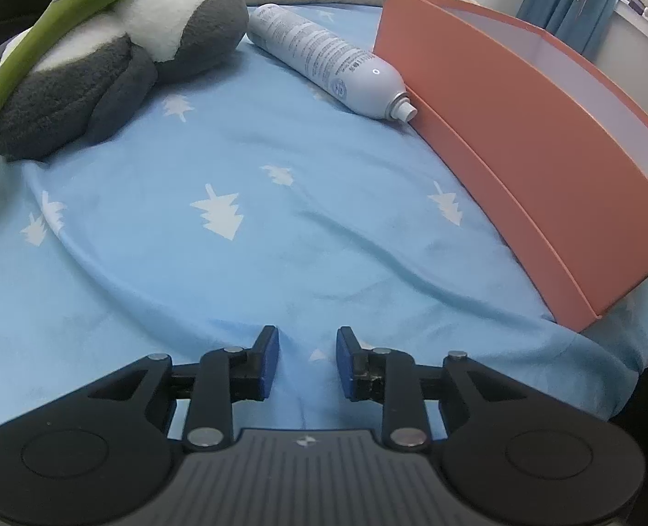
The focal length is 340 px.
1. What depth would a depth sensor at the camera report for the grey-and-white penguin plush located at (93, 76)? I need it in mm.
195
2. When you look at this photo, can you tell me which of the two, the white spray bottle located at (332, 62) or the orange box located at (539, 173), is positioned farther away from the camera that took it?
white spray bottle
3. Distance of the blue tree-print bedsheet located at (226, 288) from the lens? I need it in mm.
187
